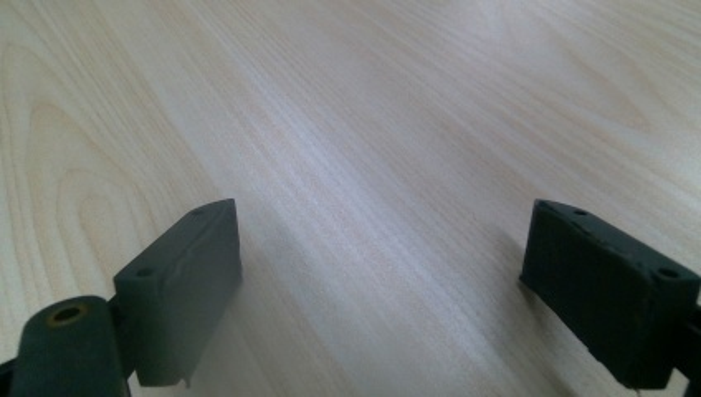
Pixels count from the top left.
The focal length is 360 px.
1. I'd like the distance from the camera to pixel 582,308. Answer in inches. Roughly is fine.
3 inches.
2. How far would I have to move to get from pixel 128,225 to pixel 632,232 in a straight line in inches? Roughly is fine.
6 inches.
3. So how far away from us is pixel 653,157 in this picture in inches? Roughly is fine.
5 inches.
